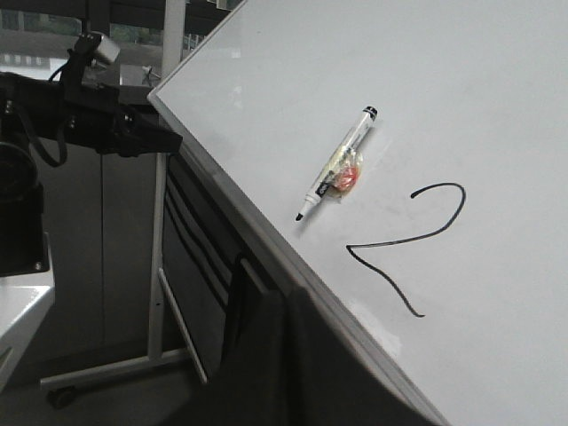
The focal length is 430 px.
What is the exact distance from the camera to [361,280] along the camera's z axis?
13.98 inches

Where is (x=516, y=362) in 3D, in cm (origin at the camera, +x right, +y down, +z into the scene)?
(13.7, 9.5, 26.1)

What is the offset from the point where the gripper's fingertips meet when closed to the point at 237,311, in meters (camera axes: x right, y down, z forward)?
(-0.076, 0.130, 0.534)

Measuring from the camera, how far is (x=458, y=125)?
0.39m

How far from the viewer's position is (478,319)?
28.7cm

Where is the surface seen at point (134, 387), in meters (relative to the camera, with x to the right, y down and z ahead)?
(-0.452, 0.542, 1.293)

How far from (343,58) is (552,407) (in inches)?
17.42

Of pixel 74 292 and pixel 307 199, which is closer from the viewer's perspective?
pixel 307 199

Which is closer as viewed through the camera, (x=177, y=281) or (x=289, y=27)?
(x=289, y=27)

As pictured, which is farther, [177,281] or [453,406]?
[177,281]

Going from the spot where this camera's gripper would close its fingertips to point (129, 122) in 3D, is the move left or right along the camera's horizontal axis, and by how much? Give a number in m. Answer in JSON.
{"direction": "left", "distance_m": 0.167}

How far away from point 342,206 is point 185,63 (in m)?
0.61

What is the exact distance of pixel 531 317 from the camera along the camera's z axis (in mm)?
270

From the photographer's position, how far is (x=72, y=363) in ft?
3.99

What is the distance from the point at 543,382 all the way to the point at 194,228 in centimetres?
62.1

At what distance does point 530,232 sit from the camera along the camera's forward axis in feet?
0.98

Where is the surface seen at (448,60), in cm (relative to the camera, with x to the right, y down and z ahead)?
(16.2, -14.4, 44.1)

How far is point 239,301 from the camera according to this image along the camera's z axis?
638 mm

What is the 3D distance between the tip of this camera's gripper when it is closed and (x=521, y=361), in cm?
20.8

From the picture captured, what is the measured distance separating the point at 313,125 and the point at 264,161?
75mm

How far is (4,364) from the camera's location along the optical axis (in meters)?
0.45

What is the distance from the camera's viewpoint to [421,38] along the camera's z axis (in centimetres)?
48.7

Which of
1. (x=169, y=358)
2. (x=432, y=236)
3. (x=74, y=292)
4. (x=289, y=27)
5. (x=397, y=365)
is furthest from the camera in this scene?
(x=169, y=358)

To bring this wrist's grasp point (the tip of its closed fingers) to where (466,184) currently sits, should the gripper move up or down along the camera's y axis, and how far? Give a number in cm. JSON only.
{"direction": "up", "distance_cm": 4.7}

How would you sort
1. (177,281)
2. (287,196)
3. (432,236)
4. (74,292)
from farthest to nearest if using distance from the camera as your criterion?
(74,292) → (177,281) → (287,196) → (432,236)

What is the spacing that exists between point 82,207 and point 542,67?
958 millimetres
